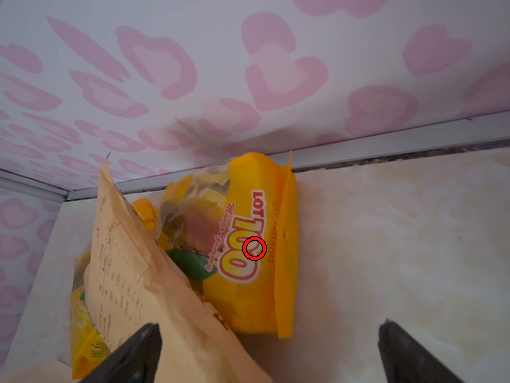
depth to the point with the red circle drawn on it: 0.165 m
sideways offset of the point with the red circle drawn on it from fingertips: 0.008 m to the left
